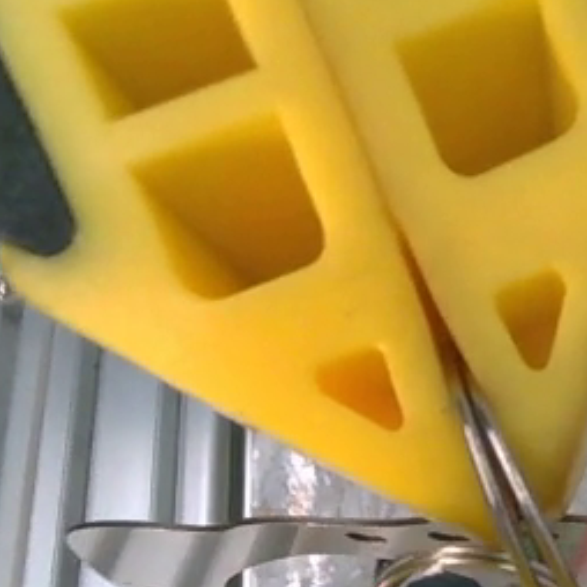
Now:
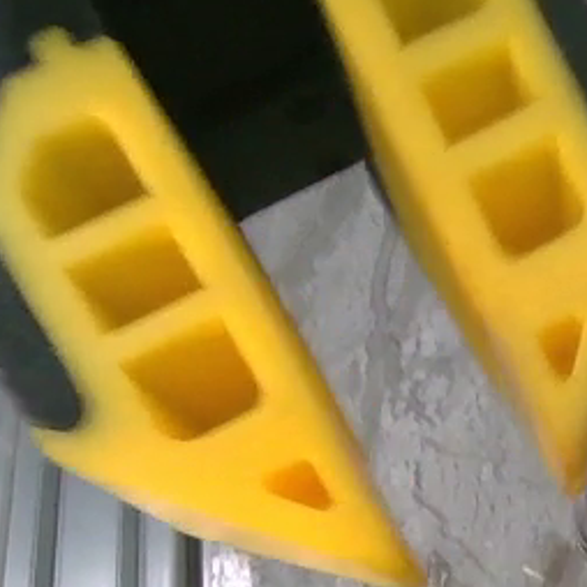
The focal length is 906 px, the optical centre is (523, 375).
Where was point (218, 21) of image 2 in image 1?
out of view
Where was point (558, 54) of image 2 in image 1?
moved
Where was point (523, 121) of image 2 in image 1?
moved
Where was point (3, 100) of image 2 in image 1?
out of view
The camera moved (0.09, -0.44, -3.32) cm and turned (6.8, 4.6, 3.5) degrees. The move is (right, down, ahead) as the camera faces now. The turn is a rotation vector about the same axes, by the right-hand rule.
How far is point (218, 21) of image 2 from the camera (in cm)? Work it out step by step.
Match in image 1: out of view, so can't triangulate
Estimated depth ~ 12.1 cm
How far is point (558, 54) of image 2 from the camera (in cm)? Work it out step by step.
Match in image 1: it moved, so can't triangulate
Estimated depth ~ 9.7 cm
